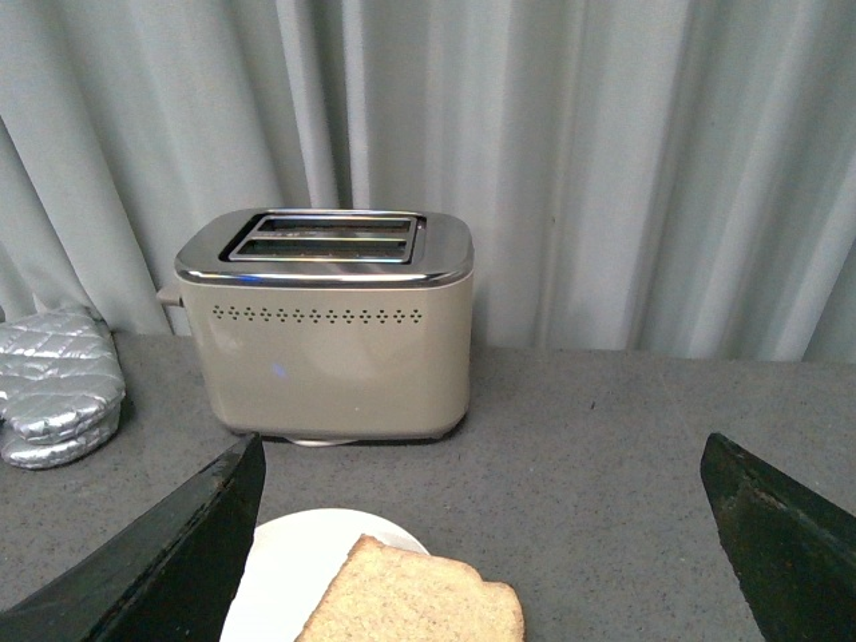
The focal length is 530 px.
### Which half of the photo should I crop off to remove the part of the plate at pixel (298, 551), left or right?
left

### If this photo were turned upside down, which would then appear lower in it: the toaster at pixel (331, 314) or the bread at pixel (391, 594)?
the toaster

